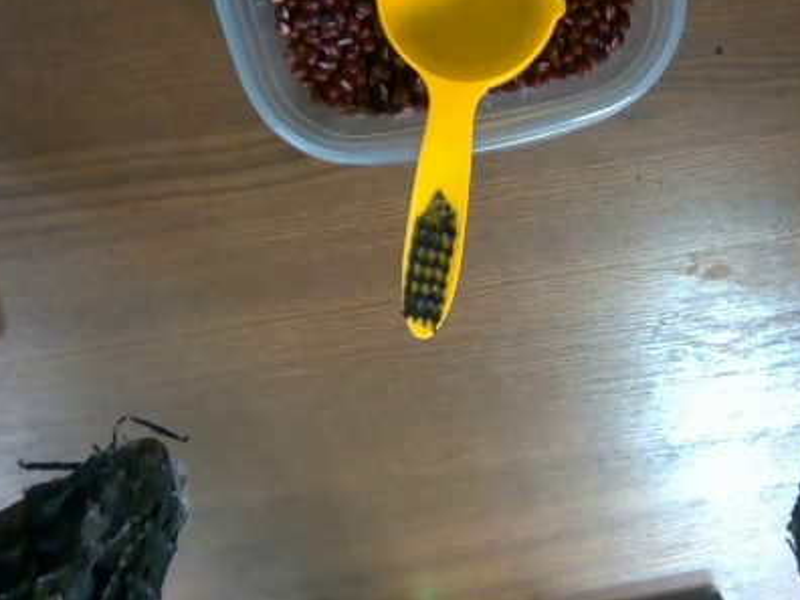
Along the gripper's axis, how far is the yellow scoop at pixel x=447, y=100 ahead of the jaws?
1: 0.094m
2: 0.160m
2
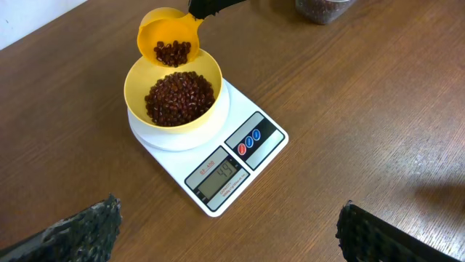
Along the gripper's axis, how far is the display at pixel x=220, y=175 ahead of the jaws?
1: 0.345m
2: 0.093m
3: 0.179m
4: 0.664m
3
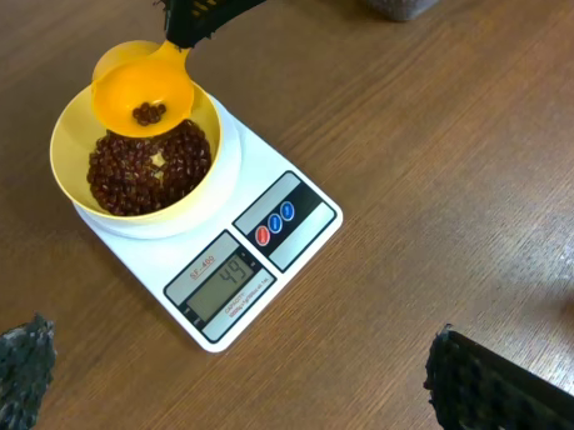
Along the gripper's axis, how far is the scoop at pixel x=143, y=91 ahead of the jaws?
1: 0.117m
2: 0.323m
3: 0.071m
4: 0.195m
4
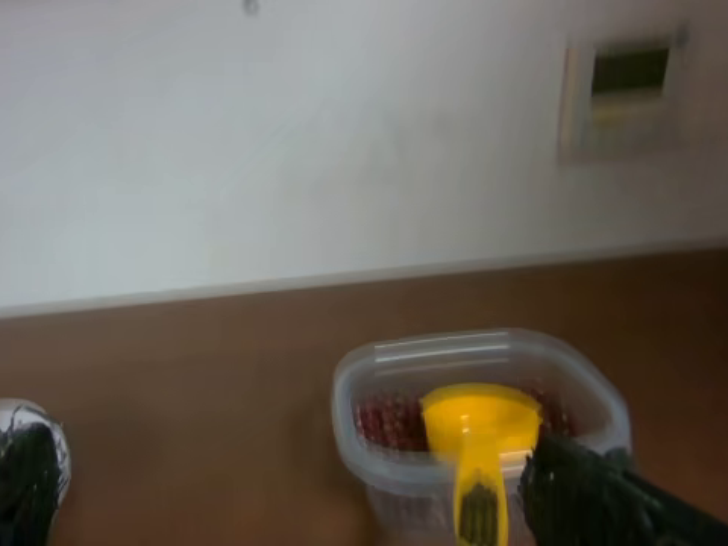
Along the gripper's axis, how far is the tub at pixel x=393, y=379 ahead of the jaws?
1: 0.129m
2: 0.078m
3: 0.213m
3
